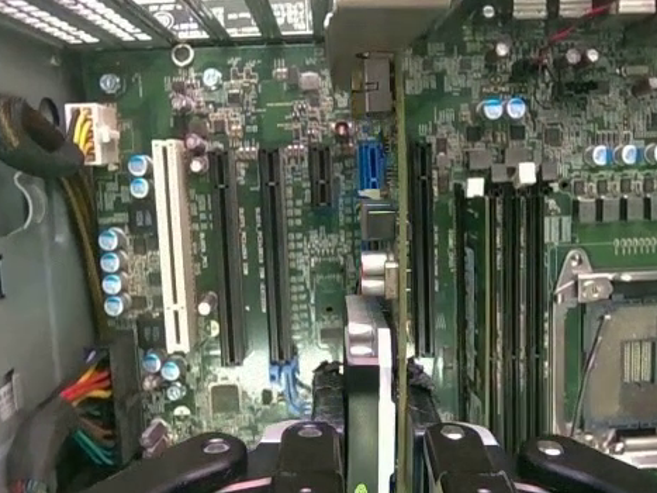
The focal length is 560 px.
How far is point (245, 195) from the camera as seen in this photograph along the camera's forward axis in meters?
0.233

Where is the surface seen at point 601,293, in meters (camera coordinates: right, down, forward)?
(0.117, 0.020, 0.234)

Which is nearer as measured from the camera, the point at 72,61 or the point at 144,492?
the point at 144,492

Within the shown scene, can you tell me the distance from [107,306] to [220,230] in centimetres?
5.5

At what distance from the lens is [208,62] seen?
225 millimetres

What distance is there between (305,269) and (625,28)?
165 millimetres

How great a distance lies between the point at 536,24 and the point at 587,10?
0.020 m

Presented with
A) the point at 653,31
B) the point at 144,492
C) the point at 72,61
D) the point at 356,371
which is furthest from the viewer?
the point at 72,61

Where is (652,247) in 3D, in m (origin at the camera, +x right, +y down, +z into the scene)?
(0.141, 0.000, 0.236)

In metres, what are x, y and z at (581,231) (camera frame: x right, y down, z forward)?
(0.109, -0.006, 0.235)

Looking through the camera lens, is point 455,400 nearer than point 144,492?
No

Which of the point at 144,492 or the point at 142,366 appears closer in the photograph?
the point at 144,492

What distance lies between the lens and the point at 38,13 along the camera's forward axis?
0.170 metres

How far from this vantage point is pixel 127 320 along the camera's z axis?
0.239m

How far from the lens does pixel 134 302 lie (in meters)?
0.238

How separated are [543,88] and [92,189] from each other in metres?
0.192

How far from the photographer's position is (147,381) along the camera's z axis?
23.3 cm

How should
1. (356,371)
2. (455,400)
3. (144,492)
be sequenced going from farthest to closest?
(455,400) → (356,371) → (144,492)

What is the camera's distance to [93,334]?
24.2 cm

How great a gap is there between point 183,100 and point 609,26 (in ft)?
0.568

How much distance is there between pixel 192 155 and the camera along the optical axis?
0.748 ft

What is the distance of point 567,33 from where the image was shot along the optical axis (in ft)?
0.724

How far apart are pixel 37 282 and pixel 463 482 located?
17.1 cm
